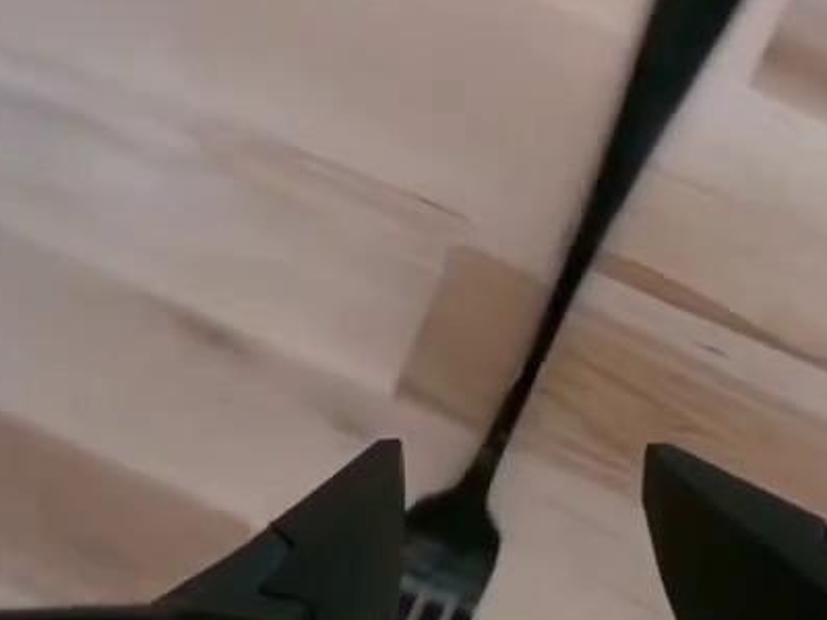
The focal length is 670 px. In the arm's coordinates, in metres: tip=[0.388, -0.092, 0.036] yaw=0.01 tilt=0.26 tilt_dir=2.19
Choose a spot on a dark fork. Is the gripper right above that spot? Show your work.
Dark fork: pixel (569, 292)
Going straight down, the gripper lands at: (553, 404)
Gap right in the picture: about 0.002 m
Gap up in the picture: about 0.026 m
Picture right, in the arm's axes = (cos(yaw), sin(yaw)) = (cos(0.01), sin(0.01)) = (1.000, 0.010)
Picture up, in the arm's axes = (-sin(yaw), cos(yaw)) = (-0.010, 1.000)
Move = gap right * picture right + gap up * picture up = 0.002 * (1.000, 0.010) + 0.026 * (-0.010, 1.000) = (0.002, 0.026) m
Goal = tip + move = (0.388, -0.092) + (0.002, 0.026) = (0.390, -0.066) m
Distance to move = sqrt(0.002^2 + 0.026^2) = 0.026 m
Lined up (within 0.02 m)? 0.026 >= 0.02, so no
